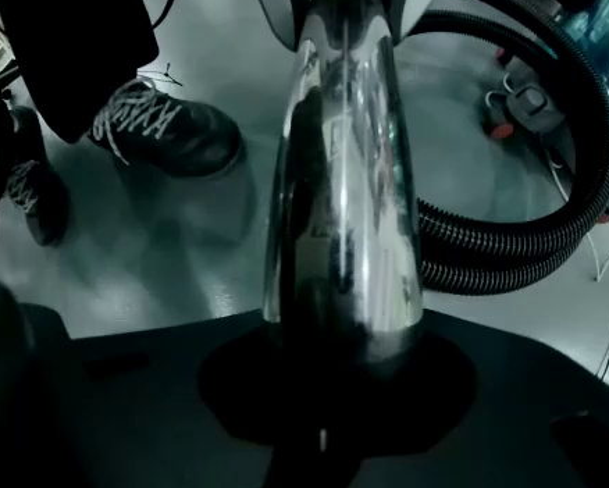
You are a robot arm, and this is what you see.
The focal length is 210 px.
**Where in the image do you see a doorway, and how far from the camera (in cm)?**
No doorway in this image.

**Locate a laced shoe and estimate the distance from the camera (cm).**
(163, 134), 19.6 cm

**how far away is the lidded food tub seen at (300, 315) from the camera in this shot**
Lidded food tub not visible.

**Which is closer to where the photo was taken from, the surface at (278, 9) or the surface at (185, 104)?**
The surface at (278, 9).

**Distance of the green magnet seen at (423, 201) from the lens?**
Not in view.

